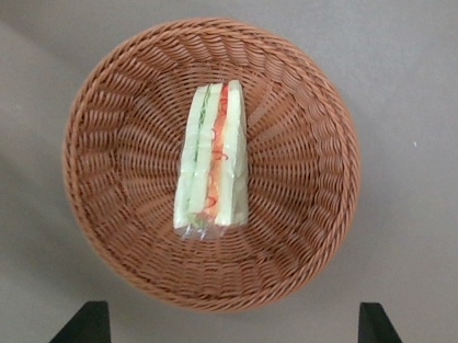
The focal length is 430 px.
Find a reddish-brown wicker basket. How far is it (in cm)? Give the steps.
Pixel: (128, 116)
Edge pixels: (64, 164), (358, 164)
Apparent size = 358 − 64 = 294 px
Physical size ≈ 28.9 cm
Distance = focal length × physical size ÷ apparent size = 430 × 28.9 ÷ 294 = 42.3 cm
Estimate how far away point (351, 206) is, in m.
0.406
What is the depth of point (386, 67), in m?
0.428
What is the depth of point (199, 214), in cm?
34.2
